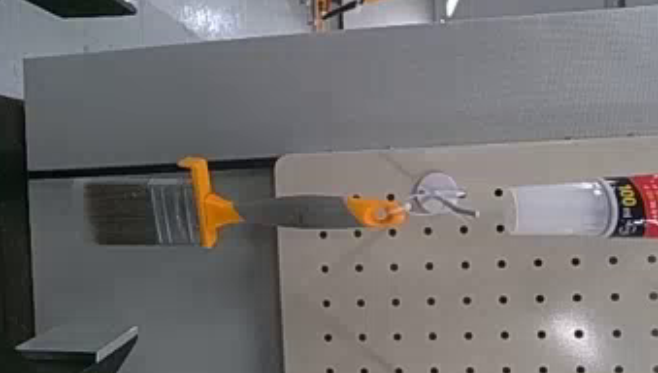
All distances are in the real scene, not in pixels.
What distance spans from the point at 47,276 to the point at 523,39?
0.480 m

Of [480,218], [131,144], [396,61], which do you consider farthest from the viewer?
[131,144]

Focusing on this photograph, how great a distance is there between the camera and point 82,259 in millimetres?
397

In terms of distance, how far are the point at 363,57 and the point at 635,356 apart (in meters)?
0.327

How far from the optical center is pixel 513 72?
34.9cm

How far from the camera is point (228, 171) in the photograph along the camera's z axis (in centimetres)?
37.8

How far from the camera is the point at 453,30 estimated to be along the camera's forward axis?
355 mm

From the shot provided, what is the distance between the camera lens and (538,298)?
335 millimetres

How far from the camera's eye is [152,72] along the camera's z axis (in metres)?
0.383

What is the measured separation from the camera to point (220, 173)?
14.92 inches

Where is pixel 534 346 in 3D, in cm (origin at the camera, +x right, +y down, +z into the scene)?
(16.5, 12.9, 33.4)

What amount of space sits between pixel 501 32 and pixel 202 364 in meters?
0.396

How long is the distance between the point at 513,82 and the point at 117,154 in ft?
1.171

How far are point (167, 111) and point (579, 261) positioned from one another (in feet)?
1.218

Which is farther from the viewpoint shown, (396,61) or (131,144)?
(131,144)

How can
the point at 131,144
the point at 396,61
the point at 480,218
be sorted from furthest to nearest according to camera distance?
the point at 131,144
the point at 396,61
the point at 480,218

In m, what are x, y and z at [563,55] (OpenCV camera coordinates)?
(0.198, -0.111, 0.344)

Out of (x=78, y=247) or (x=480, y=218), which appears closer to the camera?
(x=480, y=218)

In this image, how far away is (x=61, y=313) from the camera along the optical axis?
0.409 meters

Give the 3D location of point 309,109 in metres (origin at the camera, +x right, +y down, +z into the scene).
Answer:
(-0.017, -0.068, 0.370)

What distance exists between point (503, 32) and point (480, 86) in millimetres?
51

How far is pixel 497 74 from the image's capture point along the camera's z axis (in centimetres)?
35.1

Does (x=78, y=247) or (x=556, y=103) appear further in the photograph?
(x=78, y=247)
